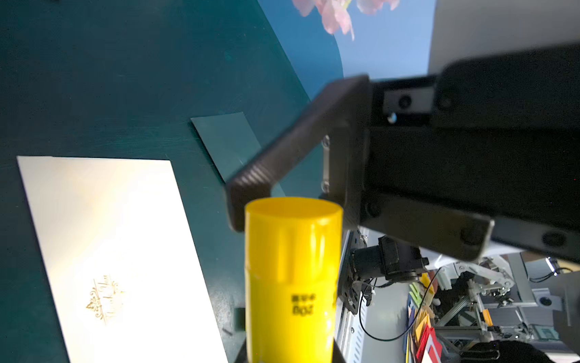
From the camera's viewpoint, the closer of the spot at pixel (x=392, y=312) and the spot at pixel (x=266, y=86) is the spot at pixel (x=266, y=86).
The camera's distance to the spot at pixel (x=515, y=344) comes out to 158.4 cm.
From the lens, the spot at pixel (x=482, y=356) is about 163.6 cm away.
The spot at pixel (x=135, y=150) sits 22.2 cm from the camera.
